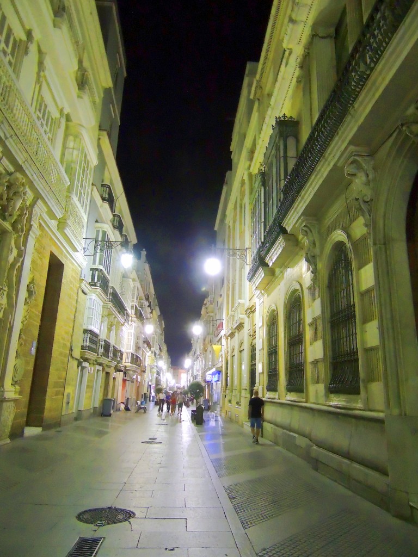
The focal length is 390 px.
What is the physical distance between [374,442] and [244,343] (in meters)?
14.5

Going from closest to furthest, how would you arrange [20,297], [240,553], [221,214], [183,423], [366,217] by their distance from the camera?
1. [240,553]
2. [366,217]
3. [20,297]
4. [183,423]
5. [221,214]

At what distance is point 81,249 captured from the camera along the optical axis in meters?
16.0

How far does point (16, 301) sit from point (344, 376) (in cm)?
794

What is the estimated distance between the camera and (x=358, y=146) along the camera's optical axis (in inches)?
250

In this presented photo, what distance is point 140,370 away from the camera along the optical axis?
4397 centimetres

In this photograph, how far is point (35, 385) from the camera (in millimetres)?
13367

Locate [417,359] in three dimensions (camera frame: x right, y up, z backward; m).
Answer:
(2.86, -1.11, -5.36)

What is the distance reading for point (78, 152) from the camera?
14.6 metres

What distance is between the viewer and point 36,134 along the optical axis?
10.4 meters

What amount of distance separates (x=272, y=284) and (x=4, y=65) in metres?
9.99

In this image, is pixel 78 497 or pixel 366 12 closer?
pixel 78 497

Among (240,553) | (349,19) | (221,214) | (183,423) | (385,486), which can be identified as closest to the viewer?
(240,553)

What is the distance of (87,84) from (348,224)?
11.4m

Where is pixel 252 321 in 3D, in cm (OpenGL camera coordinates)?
(205, -205, -1853)

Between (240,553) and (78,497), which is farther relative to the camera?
(78,497)

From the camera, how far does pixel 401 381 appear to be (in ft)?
17.5

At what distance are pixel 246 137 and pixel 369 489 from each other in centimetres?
1956

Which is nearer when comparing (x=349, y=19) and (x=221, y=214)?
(x=349, y=19)

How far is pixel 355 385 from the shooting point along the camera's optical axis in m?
6.83

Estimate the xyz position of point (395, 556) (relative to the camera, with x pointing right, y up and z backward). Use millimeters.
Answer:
(1832, -2728, -3838)

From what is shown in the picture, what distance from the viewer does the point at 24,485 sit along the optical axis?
241 inches

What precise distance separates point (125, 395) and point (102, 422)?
18.3 meters
